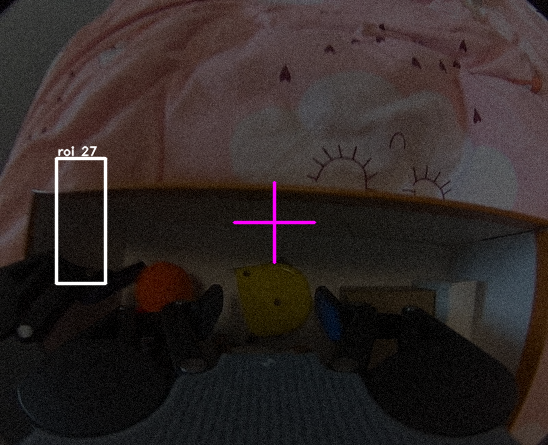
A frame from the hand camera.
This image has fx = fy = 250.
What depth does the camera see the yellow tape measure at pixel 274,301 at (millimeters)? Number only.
176

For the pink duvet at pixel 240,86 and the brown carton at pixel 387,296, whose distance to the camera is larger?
pink duvet

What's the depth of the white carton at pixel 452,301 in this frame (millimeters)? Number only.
116

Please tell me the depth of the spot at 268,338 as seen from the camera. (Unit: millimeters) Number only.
183

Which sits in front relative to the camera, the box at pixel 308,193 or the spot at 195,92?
box at pixel 308,193

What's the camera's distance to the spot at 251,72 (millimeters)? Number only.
183

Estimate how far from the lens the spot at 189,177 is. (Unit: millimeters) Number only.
202

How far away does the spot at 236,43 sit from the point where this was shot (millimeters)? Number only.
218

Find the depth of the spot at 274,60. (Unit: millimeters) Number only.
179

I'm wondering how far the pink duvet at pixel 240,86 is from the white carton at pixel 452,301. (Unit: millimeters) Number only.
218

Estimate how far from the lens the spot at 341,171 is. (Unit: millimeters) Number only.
184

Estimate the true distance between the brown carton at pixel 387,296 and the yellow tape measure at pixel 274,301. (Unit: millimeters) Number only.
77

